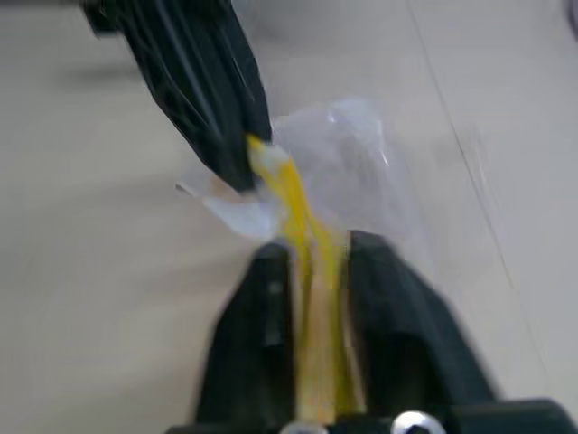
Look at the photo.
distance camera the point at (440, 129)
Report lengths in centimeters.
The depth is 25.6 cm.
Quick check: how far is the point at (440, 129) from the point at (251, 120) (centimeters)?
roughly 19.8 cm
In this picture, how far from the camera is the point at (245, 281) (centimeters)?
8.1 cm or so.
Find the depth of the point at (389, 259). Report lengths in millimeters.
That's 77 mm.
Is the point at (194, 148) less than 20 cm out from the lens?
yes
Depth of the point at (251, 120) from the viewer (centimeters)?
I'd say 10.4 cm.
